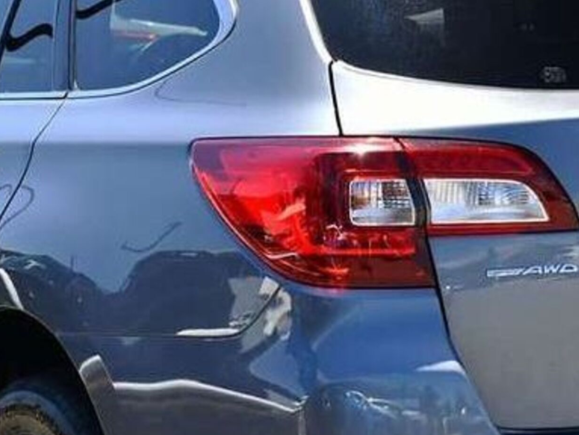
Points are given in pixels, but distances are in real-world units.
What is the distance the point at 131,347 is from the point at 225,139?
0.40 m

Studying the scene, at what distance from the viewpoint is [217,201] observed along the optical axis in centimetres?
442

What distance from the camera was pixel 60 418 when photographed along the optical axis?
4.76m

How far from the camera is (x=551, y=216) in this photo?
4303 mm

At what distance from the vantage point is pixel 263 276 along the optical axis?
431 centimetres

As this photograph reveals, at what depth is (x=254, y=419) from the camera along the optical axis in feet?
14.2

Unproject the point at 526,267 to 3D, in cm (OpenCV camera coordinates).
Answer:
(38, 8, 429)

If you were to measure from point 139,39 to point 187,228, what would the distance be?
0.56 m

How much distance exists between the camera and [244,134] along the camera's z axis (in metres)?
4.42

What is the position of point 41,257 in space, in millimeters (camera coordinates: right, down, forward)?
(-440, 71, 4815)

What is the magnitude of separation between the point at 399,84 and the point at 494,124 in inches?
6.7

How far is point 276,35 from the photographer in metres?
4.48

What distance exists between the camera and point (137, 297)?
4.55 metres

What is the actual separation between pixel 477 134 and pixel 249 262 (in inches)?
16.5

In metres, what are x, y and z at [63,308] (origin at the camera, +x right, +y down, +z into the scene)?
(-0.39, 0.16, 4.72)

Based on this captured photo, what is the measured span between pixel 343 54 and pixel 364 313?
1.51ft

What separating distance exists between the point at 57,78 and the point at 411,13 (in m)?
0.90

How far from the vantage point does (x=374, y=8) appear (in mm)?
4472
